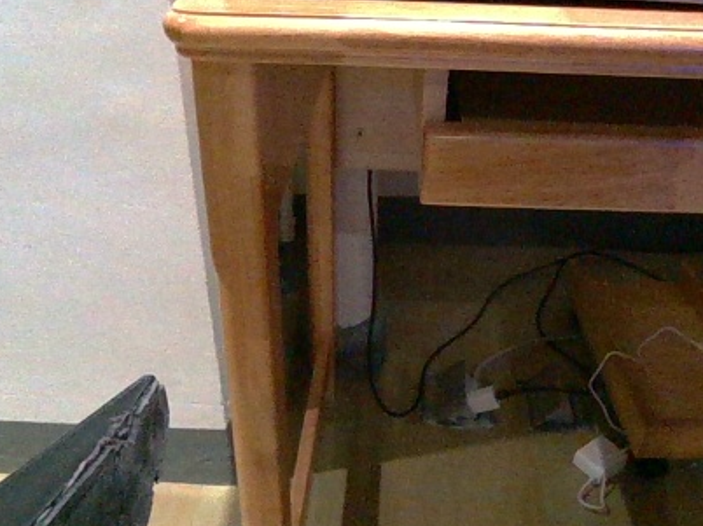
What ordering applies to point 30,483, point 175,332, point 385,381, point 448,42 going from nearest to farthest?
point 30,483 < point 448,42 < point 175,332 < point 385,381

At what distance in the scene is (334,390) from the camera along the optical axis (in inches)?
45.82

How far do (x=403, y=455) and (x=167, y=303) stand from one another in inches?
17.39

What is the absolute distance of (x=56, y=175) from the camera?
2.446ft

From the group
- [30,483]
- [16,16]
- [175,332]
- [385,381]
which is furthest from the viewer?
[385,381]

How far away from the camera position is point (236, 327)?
0.493 metres

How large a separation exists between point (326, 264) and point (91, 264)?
0.339 m

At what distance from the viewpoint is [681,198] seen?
1.284 ft

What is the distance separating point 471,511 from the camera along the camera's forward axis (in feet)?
3.170

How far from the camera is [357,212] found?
1.011m

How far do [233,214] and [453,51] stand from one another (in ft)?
0.557

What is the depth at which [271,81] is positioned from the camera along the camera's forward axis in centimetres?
43.9

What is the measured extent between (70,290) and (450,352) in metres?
0.677

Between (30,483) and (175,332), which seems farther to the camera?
(175,332)

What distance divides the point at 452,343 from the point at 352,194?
41.2 cm

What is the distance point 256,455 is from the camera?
56.3 centimetres

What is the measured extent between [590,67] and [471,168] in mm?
83

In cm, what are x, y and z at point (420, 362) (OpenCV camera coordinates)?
(12.2, 17.5, 122.5)

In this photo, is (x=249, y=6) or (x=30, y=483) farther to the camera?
(x=249, y=6)

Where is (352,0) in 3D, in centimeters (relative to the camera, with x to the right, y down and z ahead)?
(0.1, -14.6, 38.7)

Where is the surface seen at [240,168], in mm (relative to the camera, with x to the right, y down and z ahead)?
(-67, -57, 424)

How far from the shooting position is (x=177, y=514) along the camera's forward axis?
3.145ft
